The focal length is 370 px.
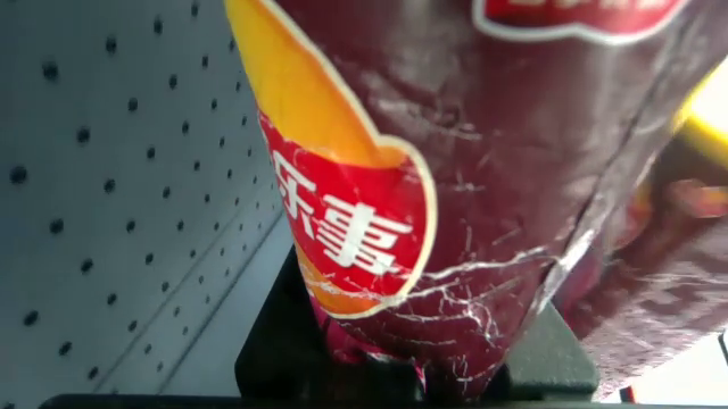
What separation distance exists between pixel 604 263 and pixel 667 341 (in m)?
0.040

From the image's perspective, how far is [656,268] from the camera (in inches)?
5.35

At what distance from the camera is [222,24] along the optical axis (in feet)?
0.627

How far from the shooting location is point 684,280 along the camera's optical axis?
13.2 cm

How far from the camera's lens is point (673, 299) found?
0.137 metres

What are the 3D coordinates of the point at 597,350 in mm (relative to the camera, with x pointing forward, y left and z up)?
(162, -104, -63)

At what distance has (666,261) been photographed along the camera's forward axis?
0.133 metres

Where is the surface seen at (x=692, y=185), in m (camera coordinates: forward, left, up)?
(0.120, -0.108, 0.008)

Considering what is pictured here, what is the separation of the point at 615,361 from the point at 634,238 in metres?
0.062

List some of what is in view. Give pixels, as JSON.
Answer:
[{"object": "can", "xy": [456, 194]}]

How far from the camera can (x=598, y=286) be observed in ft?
0.505

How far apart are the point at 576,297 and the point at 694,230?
0.055 meters

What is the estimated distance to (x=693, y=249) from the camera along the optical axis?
12.6cm

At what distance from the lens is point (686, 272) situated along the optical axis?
131 millimetres
